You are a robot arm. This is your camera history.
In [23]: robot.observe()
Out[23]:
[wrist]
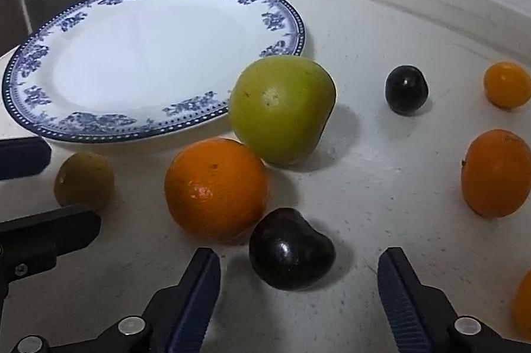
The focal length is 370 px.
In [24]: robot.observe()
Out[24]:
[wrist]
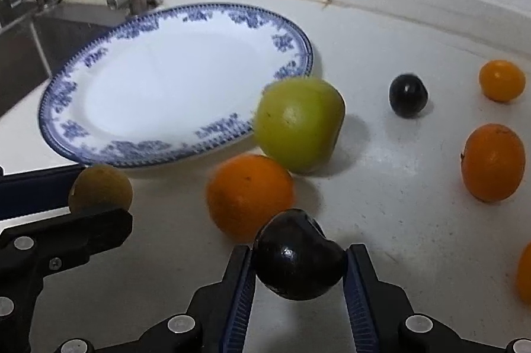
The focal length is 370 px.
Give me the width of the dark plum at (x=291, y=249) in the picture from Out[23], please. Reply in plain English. Around 29 millimeters across.
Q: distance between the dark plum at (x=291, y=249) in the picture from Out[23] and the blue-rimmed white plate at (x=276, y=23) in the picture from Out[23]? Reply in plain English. 183 millimeters
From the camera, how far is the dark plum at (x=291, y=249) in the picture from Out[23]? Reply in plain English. It's about 120 millimeters away.
